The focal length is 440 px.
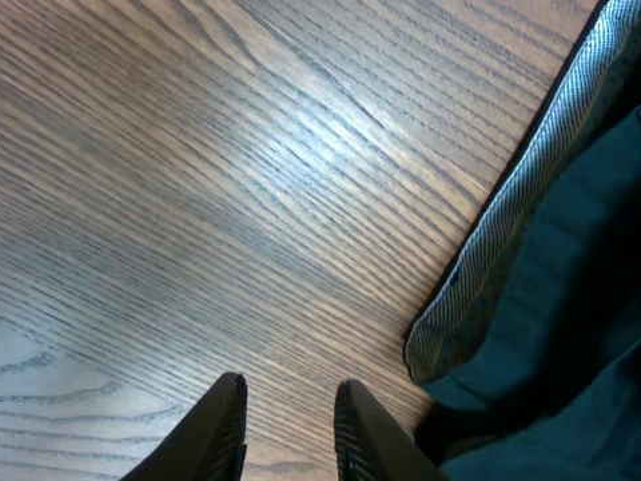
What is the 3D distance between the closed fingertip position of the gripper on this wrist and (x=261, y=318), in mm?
106

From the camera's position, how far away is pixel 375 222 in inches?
7.96

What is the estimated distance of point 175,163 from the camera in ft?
0.565

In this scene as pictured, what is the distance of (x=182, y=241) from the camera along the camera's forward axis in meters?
0.180

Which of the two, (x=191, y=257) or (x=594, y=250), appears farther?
(x=594, y=250)

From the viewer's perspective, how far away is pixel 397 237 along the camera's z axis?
0.207 metres

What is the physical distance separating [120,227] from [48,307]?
0.149 feet

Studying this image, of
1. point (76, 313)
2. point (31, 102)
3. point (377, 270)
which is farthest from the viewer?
point (377, 270)

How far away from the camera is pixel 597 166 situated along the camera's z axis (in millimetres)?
208

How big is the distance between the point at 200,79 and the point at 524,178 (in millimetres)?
155

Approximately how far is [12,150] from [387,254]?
0.531ft

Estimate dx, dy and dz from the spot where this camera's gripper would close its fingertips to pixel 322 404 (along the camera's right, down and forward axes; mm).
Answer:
(8, 49, 124)

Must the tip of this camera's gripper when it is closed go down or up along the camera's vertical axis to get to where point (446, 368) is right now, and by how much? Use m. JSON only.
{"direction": "down", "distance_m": 0.027}

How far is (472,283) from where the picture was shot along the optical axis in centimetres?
21.4

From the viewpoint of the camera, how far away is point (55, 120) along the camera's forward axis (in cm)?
15.7

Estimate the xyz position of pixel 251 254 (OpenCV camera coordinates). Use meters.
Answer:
(-0.030, 0.006, 0.190)

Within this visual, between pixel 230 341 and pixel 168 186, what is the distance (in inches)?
2.96

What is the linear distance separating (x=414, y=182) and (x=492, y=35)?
72 millimetres

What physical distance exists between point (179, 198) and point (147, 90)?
0.142ft

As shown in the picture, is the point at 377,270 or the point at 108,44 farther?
the point at 377,270

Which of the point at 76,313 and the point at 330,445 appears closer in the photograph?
the point at 76,313

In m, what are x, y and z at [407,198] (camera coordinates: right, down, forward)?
(0.040, -0.019, 0.204)

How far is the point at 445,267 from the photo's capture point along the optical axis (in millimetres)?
218

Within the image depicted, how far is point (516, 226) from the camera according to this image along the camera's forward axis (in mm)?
211

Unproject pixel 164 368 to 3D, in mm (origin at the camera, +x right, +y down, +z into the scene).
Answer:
(-70, 58, 192)

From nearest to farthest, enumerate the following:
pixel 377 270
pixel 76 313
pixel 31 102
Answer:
pixel 31 102
pixel 76 313
pixel 377 270

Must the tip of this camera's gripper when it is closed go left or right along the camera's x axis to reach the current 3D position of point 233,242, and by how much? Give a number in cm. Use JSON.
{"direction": "left", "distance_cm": 3.1}
